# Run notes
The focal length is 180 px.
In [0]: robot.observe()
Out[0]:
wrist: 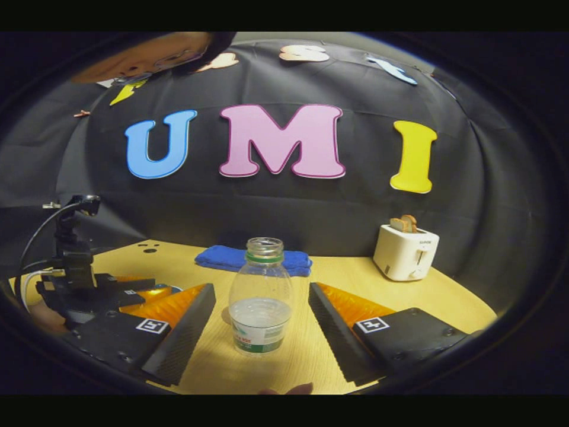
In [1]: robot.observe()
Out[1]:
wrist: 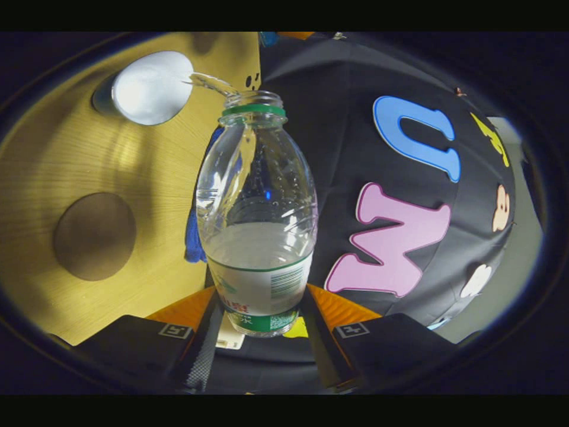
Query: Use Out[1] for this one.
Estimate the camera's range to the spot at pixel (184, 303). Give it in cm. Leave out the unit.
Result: 9.3
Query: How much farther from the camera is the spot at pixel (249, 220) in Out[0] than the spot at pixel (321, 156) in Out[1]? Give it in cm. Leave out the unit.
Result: 12.2
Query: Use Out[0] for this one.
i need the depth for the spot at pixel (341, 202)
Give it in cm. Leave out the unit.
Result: 55.4
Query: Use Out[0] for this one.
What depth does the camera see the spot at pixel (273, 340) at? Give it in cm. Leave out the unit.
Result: 16.1
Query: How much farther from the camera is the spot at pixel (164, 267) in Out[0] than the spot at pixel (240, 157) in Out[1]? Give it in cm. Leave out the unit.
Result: 38.1
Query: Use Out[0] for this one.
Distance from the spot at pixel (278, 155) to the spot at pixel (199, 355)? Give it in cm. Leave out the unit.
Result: 57.5
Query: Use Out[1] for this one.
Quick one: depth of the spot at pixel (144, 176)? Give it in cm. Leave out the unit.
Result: 16.6
